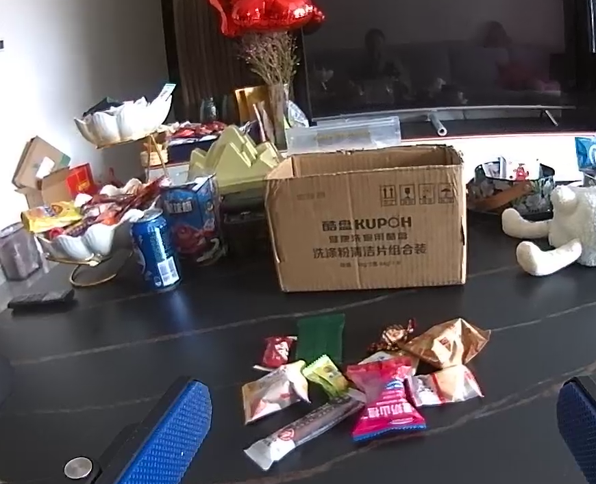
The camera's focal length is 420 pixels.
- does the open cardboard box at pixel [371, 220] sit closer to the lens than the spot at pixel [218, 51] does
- yes
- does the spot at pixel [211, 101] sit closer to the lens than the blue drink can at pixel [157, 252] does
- no
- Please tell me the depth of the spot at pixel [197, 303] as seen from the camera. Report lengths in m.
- roughly 0.57 meters
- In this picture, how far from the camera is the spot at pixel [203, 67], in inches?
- roughly 78 inches
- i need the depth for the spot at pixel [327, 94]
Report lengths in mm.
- roughly 1827 millimeters
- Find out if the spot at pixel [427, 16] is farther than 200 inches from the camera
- no
